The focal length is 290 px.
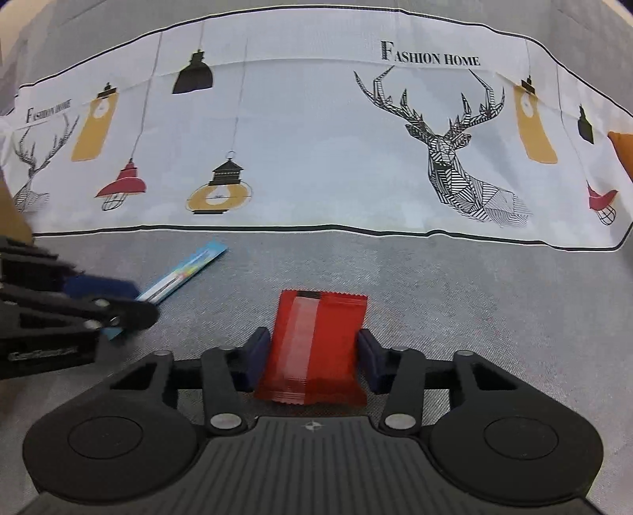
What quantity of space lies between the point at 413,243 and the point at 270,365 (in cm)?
14.9

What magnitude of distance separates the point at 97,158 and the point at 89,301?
29.8 cm

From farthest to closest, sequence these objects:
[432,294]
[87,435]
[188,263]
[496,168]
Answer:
[496,168]
[188,263]
[432,294]
[87,435]

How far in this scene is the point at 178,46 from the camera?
28.6 centimetres

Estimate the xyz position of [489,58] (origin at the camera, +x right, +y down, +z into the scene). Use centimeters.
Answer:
(22.5, -26.8, 25.8)

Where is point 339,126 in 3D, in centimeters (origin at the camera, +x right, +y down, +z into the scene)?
(2.7, -14.9, 29.0)

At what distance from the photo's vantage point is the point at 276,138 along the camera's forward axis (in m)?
0.289

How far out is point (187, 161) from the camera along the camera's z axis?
0.288 m

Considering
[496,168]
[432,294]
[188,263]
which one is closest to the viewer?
[432,294]

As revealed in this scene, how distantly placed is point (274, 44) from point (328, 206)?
0.756ft

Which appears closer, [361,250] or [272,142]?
[361,250]

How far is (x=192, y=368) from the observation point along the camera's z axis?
3.34 inches

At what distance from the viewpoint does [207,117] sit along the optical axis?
0.966ft

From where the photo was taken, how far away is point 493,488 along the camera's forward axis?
33 mm

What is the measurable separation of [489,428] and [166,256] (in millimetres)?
232

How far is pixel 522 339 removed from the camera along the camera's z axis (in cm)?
15.5

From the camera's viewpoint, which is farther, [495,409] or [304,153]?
[304,153]

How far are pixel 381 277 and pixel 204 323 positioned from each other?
0.390 ft

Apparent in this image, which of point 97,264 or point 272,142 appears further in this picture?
point 272,142

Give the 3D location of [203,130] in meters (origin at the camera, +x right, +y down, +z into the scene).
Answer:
(-0.125, -0.154, 0.293)

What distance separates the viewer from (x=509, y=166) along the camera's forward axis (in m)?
0.272

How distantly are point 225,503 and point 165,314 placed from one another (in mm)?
165

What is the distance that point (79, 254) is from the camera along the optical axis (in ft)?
0.723
